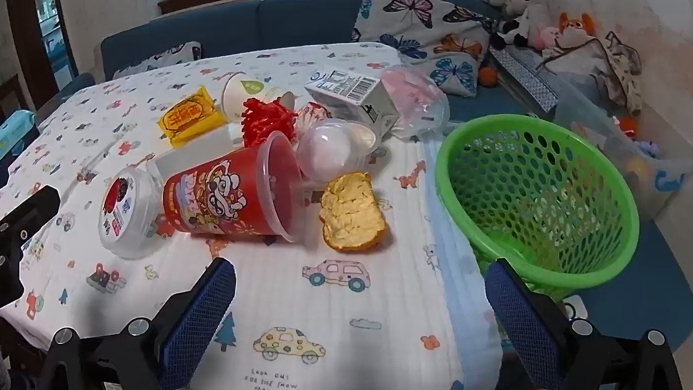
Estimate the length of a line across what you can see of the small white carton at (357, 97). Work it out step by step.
Physical span ~ 10.9 cm
Edges: (318, 79), (398, 117)
Span in the image = sqrt((398 - 318)**2 + (117 - 79)**2) = 89 px
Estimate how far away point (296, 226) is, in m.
0.274
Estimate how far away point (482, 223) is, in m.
0.516
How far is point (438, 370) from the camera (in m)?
0.172
